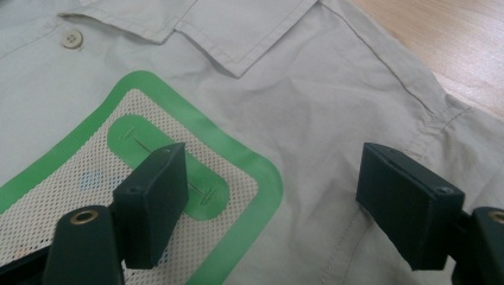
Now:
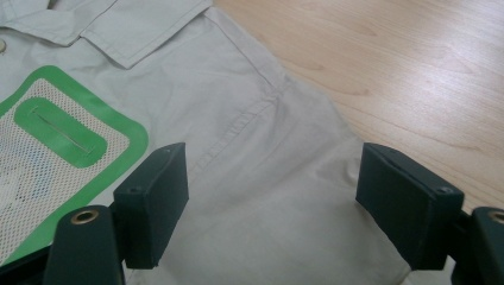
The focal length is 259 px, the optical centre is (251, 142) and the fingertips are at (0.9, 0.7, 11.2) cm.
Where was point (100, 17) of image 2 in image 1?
[197, 3]
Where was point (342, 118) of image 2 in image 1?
out of view
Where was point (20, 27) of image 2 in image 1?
[102, 17]
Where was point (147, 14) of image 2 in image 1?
[255, 1]
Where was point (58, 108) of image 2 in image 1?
[160, 132]
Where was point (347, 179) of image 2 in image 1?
out of view
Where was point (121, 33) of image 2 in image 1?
[226, 27]
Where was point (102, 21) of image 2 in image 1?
[201, 10]
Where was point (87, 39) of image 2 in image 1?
[185, 35]
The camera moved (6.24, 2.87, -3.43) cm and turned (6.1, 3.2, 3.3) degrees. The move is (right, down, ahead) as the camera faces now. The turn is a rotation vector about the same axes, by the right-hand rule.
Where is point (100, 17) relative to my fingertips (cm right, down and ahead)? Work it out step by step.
Match in image 1: (197, 3)
Lens distortion: small
Without the rotation = (197, 3) rotated by (-6.1, -3.2, -3.3) degrees = (178, 39)
Disparity in x = 178 - 100 = 78 px
Pixels from centre = 178 - 251 = -73 px
Depth = (focal length * move right - pixels from centre * move ahead) / disparity = (259 * 6.24 - (-73) * (-3.43)) / 78 = (1616.16 - 250.39) / 78 = 1365.77 / 78 = 17.5 cm
Right of the camera ~ -10.3 cm
Down from the camera ~ -8.6 cm
Offset = (right, down, depth) - fingertips = (-10.3, -8.6, 17.5) - (0.9, 0.7, 11.2) = (-11.2, -9.3, 6.3) cm
Would closing now pinch that exact spot? no
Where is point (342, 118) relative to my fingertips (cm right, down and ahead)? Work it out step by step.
Match in image 1: out of view, so can't triangulate
Depth by eye ~ 14.9 cm
Right of the camera = (x - centre x) * depth / focal length = (342 - 251) * 14.9 / 259 = 5.2 cm
Down from the camera = (y - centre y) * depth / focal length = (118 - 142) * 14.9 / 259 = -1.4 cm
Offset = (right, down, depth) - fingertips = (5.2, -1.4, 14.9) - (0.9, 0.7, 11.2) = (4.3, -2.1, 3.7) cm
Would closing now pinch that exact spot? no
